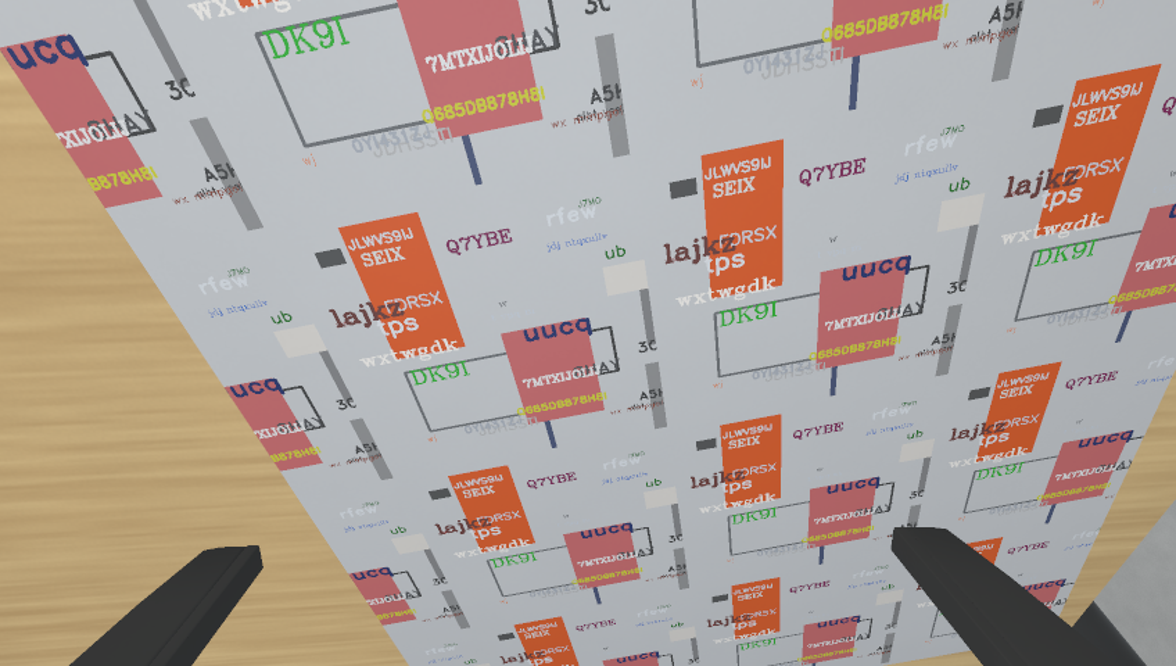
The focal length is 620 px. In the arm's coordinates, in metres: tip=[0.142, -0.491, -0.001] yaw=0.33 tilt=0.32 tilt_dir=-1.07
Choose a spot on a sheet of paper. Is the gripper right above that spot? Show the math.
Sheet of paper: at (652, 293)
Spot straight below the gripper: (567, 405)
Error right in the picture: about 0.018 m
Error up in the picture: about 0.028 m
Picture right, in the arm's axes = (cos(yaw), sin(yaw)) = (cos(0.33), sin(0.33)) = (0.946, 0.324)
Picture up, in the arm's axes = (-sin(yaw), cos(yaw)) = (-0.324, 0.946)
Move = error right * picture right + error up * picture up = 0.018 * (0.946, 0.324) + 0.028 * (-0.324, 0.946) = (0.008, 0.032) m
New position = tip + move = (0.142, -0.491) + (0.008, 0.032) = (0.150, -0.459) m
Length of the move = sqrt(0.008^2 + 0.032^2) = 0.033 m
Lined up (within 0.02 m)? 0.033 >= 0.02, so no
